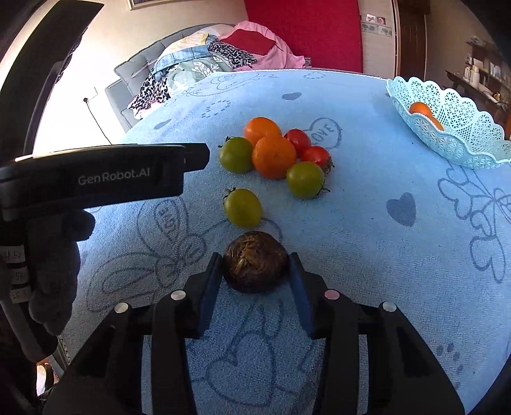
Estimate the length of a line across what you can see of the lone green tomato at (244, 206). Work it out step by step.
Actual span ≈ 2.8 cm
Endpoints: (225, 212), (260, 203)
Span in the image = √((260 − 225)² + (212 − 203)²) = 36 px
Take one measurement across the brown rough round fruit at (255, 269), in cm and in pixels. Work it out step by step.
Actual span ≈ 3.9 cm
Endpoints: (255, 230), (255, 293)
Span in the image = 293 − 230 = 63 px
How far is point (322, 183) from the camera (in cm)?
14.4
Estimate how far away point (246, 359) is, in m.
0.10
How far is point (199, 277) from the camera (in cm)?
9.2
